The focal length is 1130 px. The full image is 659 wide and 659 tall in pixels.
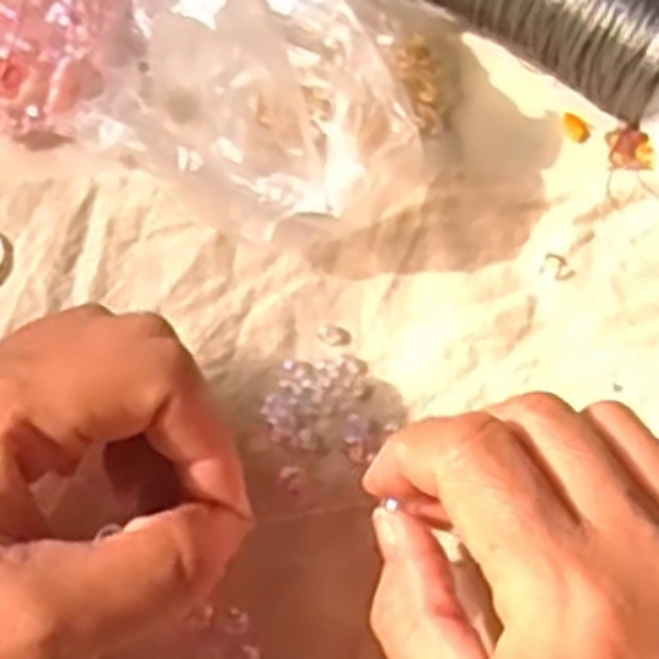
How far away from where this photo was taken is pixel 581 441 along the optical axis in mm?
254

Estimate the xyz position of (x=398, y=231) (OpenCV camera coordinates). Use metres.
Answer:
(0.021, -0.030, 0.346)

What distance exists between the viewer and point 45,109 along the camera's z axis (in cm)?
36.1

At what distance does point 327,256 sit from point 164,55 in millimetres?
78

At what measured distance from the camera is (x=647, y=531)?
0.238 meters

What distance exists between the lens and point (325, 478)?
32.2 centimetres

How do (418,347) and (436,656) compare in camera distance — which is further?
(418,347)

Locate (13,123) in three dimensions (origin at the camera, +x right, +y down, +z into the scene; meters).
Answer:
(-0.099, -0.065, 0.365)

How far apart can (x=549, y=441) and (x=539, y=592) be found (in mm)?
38

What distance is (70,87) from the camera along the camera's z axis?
35.9 cm

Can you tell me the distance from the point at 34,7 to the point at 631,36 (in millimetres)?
185

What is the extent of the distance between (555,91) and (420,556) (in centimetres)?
16.9

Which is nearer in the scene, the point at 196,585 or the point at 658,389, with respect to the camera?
the point at 196,585

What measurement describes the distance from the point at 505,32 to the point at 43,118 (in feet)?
0.479

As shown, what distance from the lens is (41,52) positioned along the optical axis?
1.202ft

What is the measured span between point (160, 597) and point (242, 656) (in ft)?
0.209

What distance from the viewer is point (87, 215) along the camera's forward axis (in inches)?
13.96

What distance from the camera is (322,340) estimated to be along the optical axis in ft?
1.106

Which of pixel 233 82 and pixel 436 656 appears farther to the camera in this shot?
pixel 233 82

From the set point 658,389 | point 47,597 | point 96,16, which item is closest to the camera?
point 47,597

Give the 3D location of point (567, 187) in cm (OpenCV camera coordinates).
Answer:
(7.5, -4.5, 34.9)

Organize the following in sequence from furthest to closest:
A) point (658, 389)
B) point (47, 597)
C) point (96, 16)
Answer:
point (96, 16)
point (658, 389)
point (47, 597)

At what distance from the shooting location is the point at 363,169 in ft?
1.035
